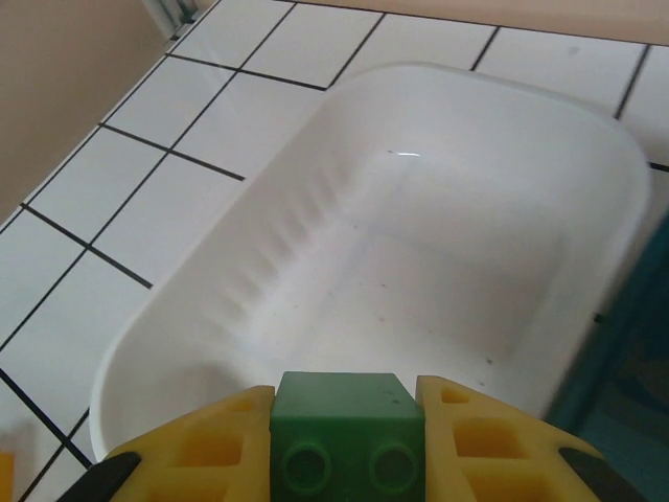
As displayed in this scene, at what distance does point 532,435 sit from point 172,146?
1.153 ft

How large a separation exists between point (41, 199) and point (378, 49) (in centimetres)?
31.7

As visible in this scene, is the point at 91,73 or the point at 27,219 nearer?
the point at 27,219

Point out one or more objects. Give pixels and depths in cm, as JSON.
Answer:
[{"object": "green lego", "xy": [347, 419], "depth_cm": 5.6}]

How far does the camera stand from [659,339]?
186 mm

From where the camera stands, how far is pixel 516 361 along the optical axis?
19.7 cm

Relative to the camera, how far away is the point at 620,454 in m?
0.171

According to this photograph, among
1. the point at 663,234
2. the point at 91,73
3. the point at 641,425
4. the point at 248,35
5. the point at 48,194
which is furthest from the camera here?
the point at 91,73

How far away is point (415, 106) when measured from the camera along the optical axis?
0.782 feet

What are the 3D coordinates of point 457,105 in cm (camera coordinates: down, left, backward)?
(-8.2, -6.8, -22.5)

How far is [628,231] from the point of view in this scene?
0.151m

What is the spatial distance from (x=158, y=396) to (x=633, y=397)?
0.217 m

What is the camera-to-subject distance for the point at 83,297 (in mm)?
292

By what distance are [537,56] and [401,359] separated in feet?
0.772

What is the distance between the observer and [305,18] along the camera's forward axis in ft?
1.260

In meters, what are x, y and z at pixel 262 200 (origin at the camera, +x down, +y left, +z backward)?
(-0.030, 0.038, -0.223)

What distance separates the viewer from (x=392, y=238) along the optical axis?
249 mm

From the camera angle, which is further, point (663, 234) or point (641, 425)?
point (641, 425)
